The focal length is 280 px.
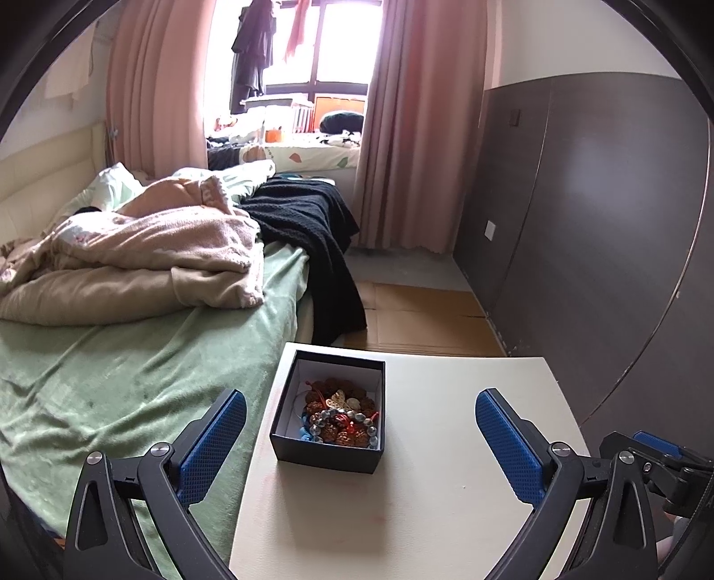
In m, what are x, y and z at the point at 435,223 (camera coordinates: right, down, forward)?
(0.473, -0.535, 1.592)

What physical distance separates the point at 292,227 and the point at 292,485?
0.622 m

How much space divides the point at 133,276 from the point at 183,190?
0.967 feet

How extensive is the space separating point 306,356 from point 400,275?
1.281m

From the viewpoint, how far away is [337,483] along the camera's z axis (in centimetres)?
23.9

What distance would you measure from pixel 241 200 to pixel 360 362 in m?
0.934

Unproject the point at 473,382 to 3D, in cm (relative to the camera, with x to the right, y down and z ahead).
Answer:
(16.5, 10.4, 36.4)

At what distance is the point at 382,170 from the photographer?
4.530 ft

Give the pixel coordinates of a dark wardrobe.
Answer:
(603, 223)

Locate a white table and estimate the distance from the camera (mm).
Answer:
(446, 491), 236 mm

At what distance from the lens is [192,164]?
52.97 inches

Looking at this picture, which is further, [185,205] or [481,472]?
[185,205]

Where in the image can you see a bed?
(112, 366)

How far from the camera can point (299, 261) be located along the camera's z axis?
63.8 centimetres

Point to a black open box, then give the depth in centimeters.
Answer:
[328, 455], 22.9 centimeters

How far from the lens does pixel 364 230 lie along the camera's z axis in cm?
161.5

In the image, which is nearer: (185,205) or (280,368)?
(280,368)

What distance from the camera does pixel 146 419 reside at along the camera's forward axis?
0.805 ft

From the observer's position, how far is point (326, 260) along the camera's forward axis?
2.507ft

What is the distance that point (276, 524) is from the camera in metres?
0.193

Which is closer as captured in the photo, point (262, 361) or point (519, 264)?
point (262, 361)
